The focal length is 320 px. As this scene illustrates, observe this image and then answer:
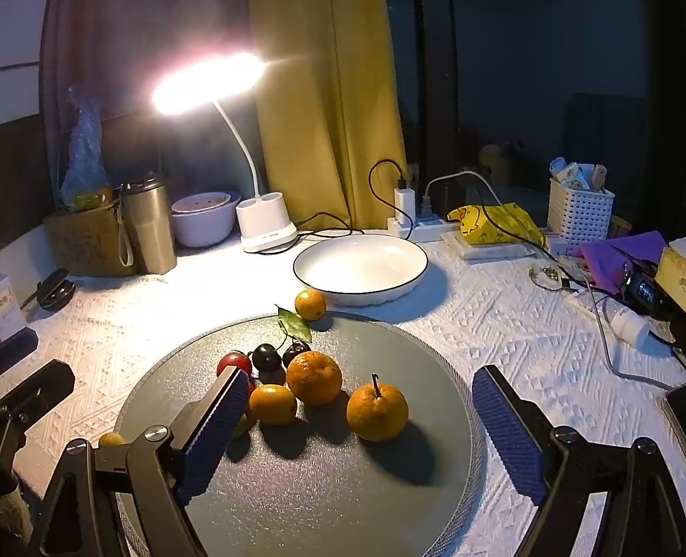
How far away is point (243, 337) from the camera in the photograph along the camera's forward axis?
1.083 ft

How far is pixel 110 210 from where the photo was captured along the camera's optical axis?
40.8 cm

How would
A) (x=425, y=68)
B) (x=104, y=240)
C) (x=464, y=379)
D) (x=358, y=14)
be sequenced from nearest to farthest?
(x=464, y=379)
(x=358, y=14)
(x=104, y=240)
(x=425, y=68)

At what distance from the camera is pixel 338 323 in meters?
0.342

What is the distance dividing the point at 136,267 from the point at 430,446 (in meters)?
0.517

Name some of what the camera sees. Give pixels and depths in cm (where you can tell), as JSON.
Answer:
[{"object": "empty white bowl", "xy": [391, 285]}, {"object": "leaf", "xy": [294, 324], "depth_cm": 34.5}, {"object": "stemmed orange", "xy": [377, 411], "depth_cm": 19.5}]

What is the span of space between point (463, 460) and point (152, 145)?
28.45 inches

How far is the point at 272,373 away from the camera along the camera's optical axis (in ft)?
0.915

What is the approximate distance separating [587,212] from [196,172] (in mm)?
753

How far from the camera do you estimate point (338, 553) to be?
0.136 m

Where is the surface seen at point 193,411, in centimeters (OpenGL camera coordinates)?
(-4.4, -3.9, -8.0)

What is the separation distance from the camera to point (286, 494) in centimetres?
17.4

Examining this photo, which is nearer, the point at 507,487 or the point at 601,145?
the point at 507,487

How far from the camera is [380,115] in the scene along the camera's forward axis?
0.468 metres

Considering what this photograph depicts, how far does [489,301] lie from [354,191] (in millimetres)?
324

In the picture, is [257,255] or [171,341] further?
[257,255]

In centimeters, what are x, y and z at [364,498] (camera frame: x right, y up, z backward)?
(1.2, -14.2, -16.9)

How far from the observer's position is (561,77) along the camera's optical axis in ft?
1.484
